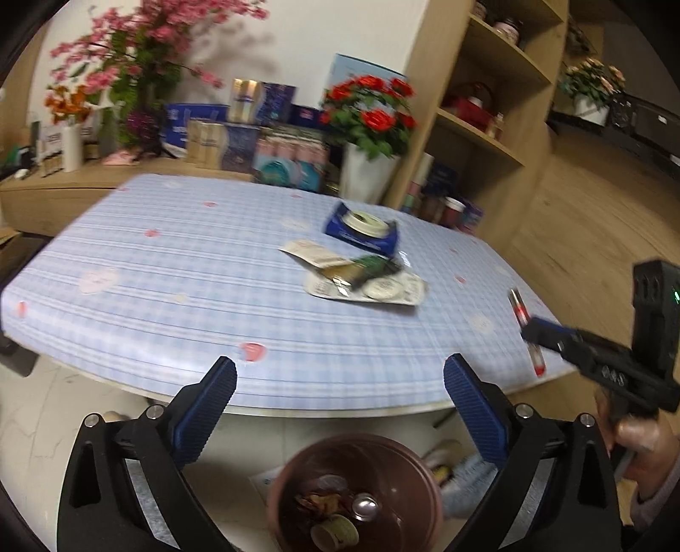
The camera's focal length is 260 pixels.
The blue tray at (x=362, y=240) and the worktop at (x=169, y=272): distance?
Options: 340 millimetres | 62 millimetres | 110 millimetres | 193 millimetres
340 millimetres
Please verify whether the lens is less than 530 millimetres from the worktop at (x=169, y=272).
Options: No | Yes
Yes
Can you tell how far the bin at (x=425, y=480) is from the camera?
Options: 164 millimetres | 315 millimetres | 85 millimetres
315 millimetres
Which is nearer to the camera, would you say: the point at (x=490, y=260) or the blue tray at (x=362, y=240)?
Options: the point at (x=490, y=260) | the blue tray at (x=362, y=240)
the blue tray at (x=362, y=240)
Measure the bin at (x=425, y=480) to the white vase at (x=367, y=178), straight line.
Options: 136 millimetres | 425 millimetres | 240 millimetres | 754 millimetres
754 millimetres
